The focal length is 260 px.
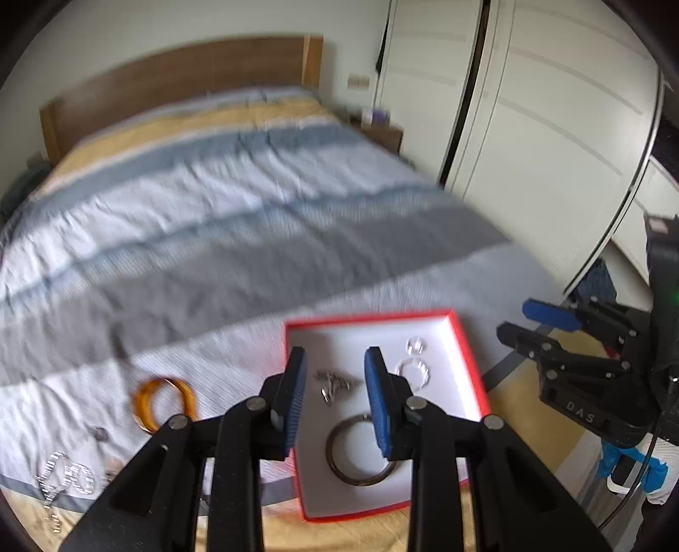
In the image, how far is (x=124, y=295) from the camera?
0.302 metres

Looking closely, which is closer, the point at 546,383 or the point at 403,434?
the point at 403,434

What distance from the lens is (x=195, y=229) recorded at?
0.419m

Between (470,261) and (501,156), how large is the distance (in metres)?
0.948

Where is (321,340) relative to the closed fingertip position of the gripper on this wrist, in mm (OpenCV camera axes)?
(-17, 29, 168)

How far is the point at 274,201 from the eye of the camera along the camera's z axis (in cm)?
48.9

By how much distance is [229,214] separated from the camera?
45.5 cm

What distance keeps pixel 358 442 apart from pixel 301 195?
0.459 meters

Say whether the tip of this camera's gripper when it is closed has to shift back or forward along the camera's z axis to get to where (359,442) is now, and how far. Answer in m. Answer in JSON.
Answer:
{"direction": "forward", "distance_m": 0.101}

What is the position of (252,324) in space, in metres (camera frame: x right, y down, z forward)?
(-0.102, 0.047, 0.303)

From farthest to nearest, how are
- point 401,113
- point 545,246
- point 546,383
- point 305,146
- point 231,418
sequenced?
point 401,113
point 545,246
point 305,146
point 546,383
point 231,418

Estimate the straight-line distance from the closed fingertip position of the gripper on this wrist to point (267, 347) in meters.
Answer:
0.179

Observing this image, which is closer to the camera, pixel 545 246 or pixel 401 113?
pixel 545 246

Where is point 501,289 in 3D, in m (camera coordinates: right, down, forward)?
(0.284, 0.006, 0.385)

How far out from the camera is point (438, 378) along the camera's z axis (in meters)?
0.284

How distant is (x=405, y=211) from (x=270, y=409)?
0.506 meters

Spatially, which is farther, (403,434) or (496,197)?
(496,197)

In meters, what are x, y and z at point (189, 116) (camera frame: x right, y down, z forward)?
(-0.677, -0.781, 0.873)

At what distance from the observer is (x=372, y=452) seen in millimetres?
225

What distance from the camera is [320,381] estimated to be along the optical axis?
0.882 ft

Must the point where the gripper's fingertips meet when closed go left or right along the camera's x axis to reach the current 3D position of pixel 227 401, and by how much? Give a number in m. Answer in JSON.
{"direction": "left", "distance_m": 0.116}

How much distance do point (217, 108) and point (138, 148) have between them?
419mm

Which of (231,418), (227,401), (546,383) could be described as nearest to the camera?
(231,418)

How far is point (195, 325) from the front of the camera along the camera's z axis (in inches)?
11.55

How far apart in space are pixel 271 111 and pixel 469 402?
1300 mm

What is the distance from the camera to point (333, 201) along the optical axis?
506mm

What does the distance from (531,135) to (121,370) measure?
4.750 ft
